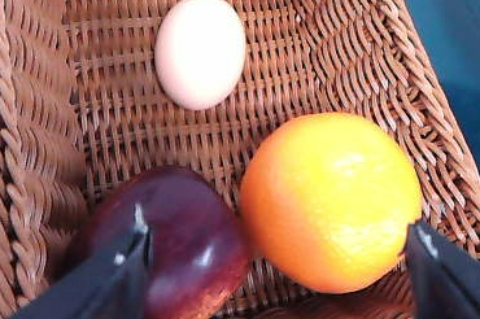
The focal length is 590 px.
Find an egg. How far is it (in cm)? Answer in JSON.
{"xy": [200, 38], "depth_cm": 27.3}
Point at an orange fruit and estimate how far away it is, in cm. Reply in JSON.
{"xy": [330, 191], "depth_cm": 23.3}
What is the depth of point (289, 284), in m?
0.273
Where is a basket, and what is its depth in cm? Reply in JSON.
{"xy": [77, 116], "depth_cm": 27.9}
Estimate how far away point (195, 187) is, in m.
0.221
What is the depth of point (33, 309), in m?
0.090
